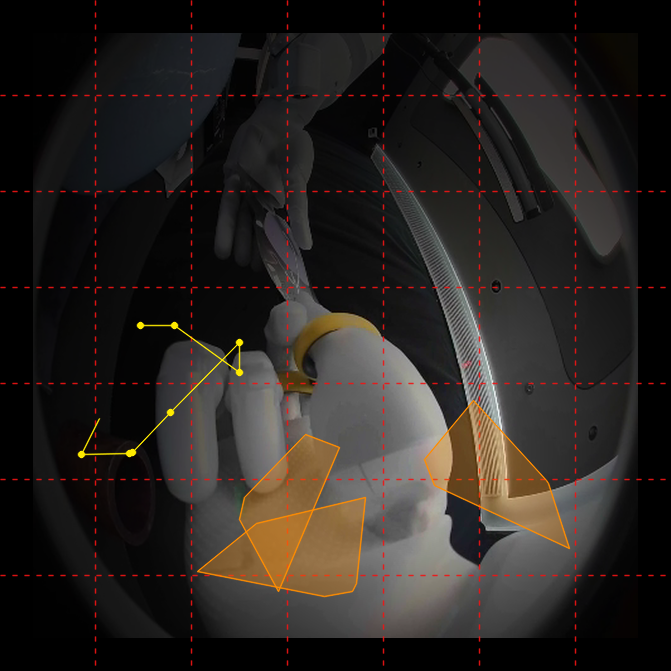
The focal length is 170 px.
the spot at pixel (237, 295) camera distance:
56.4 cm
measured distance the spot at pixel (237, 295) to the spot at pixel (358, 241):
83.9 cm
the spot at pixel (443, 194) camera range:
125.8 cm
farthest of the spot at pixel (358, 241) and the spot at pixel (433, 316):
the spot at pixel (433, 316)
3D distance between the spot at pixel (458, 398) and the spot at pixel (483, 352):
35.6 cm
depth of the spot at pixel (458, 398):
102.6 cm
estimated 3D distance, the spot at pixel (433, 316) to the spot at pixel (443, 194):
102.7 cm
